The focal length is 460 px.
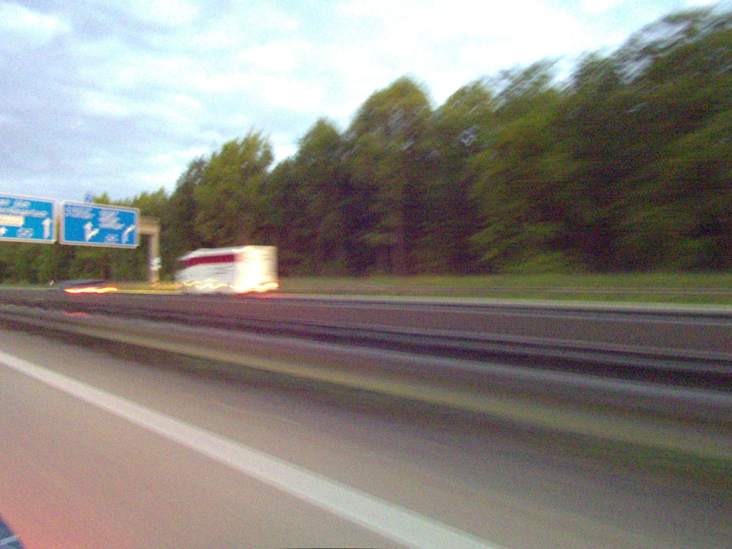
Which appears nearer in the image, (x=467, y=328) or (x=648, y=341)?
(x=648, y=341)

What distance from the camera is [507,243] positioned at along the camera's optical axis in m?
40.3

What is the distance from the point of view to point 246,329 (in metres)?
8.06

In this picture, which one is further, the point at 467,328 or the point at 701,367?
the point at 701,367

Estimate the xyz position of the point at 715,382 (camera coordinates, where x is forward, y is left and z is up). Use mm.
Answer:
(4098, -2954, -893)

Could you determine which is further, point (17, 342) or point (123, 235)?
point (123, 235)

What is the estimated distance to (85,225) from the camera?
1861 inches

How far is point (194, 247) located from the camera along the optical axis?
6681 centimetres

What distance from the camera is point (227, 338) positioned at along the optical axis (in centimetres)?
1128

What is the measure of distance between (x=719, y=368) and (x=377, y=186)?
46.3 metres

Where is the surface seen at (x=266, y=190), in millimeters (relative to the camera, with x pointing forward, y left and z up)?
(60844, 13554, 11112)

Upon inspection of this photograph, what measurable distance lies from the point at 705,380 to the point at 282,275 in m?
33.2

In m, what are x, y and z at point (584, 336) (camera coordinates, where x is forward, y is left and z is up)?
(3.22, -1.48, -0.41)

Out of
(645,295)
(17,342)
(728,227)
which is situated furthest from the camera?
(728,227)

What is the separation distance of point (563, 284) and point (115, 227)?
150ft

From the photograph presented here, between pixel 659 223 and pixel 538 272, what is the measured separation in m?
8.73

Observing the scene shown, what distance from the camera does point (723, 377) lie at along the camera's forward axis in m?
4.09

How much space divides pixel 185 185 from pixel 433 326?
71.6m

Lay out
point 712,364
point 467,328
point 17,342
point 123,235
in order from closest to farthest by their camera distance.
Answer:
point 467,328 < point 712,364 < point 17,342 < point 123,235

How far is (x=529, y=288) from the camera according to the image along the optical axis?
1246 inches

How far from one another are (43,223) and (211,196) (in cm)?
1859

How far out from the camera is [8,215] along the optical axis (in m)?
41.8

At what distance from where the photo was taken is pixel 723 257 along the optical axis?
38.4m
